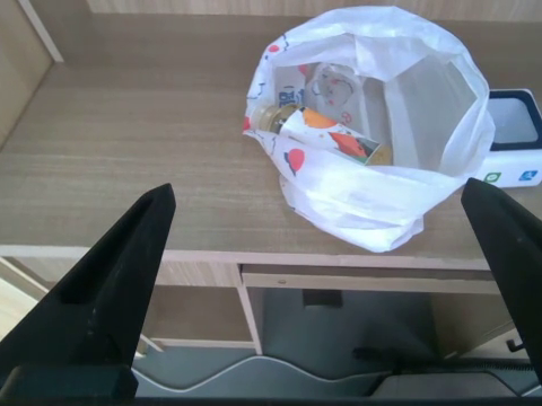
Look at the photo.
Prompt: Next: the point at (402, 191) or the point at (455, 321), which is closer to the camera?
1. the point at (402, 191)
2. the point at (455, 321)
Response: 1

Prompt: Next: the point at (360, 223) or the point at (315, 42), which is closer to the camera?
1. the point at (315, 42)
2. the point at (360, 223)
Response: 2

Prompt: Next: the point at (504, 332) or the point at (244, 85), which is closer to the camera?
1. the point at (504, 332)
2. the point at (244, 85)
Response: 2

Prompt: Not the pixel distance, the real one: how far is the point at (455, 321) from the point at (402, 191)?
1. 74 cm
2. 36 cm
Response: 1

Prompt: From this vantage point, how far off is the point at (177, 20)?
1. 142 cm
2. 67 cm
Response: 2

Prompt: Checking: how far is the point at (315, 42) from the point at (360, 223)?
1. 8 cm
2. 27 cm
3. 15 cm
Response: 2

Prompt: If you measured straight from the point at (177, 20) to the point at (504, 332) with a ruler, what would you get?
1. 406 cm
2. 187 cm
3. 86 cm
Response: 3

